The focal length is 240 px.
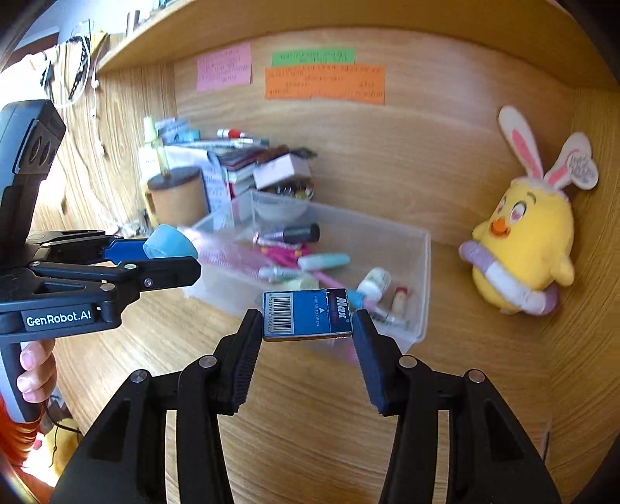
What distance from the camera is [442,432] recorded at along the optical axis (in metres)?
0.14

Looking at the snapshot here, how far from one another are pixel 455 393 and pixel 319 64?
41.7 cm

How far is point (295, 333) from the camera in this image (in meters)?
0.12

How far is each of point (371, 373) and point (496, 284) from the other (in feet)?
0.71

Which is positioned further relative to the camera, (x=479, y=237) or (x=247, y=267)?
(x=479, y=237)

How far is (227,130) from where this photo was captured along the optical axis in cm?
40.9

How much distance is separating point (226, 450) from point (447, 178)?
1.415 feet

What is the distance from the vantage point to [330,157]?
37.7 centimetres

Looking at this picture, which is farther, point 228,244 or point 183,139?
point 183,139

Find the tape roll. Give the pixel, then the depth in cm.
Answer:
[169, 242], 13.5 cm

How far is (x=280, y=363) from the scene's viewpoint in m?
0.21

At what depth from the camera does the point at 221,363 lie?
7.7 centimetres

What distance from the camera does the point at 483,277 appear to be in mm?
235

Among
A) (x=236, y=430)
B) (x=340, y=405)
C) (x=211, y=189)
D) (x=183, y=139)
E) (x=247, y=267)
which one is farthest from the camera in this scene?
(x=183, y=139)

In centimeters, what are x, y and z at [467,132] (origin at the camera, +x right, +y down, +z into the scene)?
(23.7, -18.3, 25.5)

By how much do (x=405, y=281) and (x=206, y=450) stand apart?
0.29 meters

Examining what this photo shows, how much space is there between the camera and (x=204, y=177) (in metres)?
0.36

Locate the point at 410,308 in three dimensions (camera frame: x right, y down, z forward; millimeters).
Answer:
(107, 51, 223)
